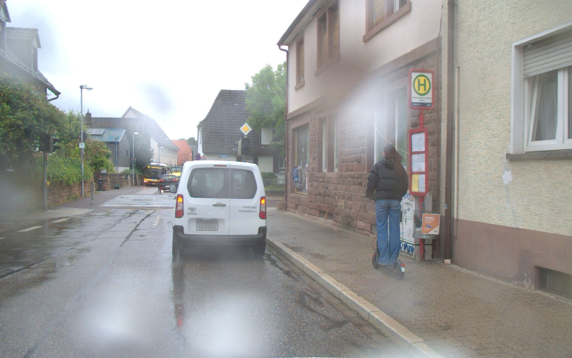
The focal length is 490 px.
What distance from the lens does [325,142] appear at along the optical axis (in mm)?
15729

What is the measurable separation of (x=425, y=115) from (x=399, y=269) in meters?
3.33

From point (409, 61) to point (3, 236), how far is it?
1685cm

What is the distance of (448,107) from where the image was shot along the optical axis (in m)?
8.13

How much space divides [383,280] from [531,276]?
74.6 inches

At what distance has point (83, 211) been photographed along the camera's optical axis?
70.1 ft

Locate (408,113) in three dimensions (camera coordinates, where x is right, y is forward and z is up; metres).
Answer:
(2.45, 9.77, 1.24)

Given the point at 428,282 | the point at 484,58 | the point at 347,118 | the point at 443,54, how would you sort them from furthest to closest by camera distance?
the point at 347,118 > the point at 443,54 > the point at 484,58 > the point at 428,282

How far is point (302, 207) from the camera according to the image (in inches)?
694

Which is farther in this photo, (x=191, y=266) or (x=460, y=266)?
(x=191, y=266)

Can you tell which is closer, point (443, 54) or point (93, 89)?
point (443, 54)

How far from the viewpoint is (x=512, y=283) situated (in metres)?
6.42

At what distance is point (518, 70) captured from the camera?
6.49 meters

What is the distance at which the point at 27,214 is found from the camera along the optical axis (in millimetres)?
18452

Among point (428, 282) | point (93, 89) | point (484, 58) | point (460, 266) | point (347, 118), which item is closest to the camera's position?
point (428, 282)

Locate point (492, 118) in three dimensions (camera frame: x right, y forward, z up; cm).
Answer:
(295, 697, 82)

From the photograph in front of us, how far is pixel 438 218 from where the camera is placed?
793 cm

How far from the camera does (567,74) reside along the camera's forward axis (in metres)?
5.86

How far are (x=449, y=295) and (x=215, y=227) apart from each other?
434cm

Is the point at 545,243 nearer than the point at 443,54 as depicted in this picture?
Yes

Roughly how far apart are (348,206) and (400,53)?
4307 mm

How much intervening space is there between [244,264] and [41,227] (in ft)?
50.5

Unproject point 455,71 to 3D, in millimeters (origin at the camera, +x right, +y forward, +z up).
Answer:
(2678, 7728, 1624)
